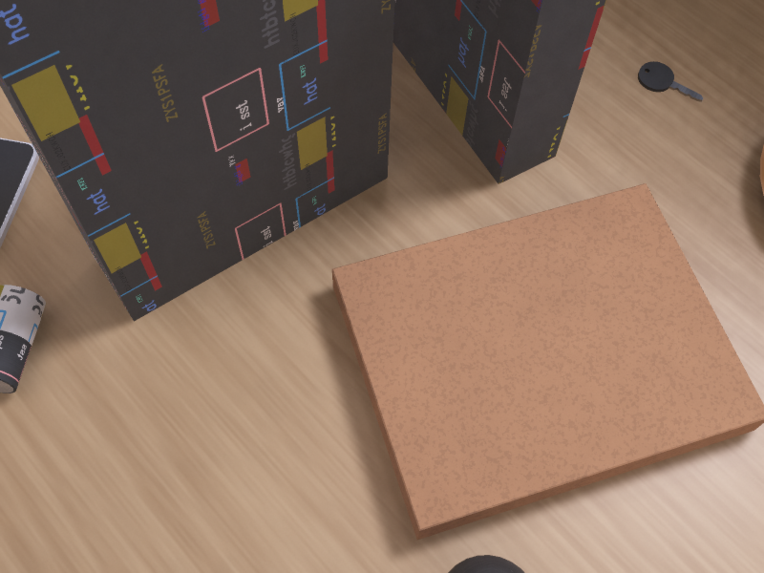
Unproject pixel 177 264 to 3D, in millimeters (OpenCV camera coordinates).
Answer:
(-130, -14, 578)

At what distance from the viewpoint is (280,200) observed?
59.2 cm

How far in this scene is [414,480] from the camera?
0.530 m

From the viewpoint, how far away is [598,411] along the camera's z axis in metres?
0.551

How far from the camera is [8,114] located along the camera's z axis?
2.219ft

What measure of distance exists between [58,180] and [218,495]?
213 millimetres

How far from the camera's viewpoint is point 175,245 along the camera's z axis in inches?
22.06

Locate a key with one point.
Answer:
(663, 80)

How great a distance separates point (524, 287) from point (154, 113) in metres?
0.260

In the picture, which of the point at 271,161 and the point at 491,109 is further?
the point at 491,109

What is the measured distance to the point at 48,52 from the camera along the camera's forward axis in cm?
38.6

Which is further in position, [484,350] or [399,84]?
[399,84]

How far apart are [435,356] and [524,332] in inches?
2.31

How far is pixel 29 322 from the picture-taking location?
575 mm

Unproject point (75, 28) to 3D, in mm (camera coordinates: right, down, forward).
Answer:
(-129, -109, 385)

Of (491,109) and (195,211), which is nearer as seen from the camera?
(195,211)

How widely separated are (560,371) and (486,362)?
45 millimetres

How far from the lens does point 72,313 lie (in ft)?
1.982
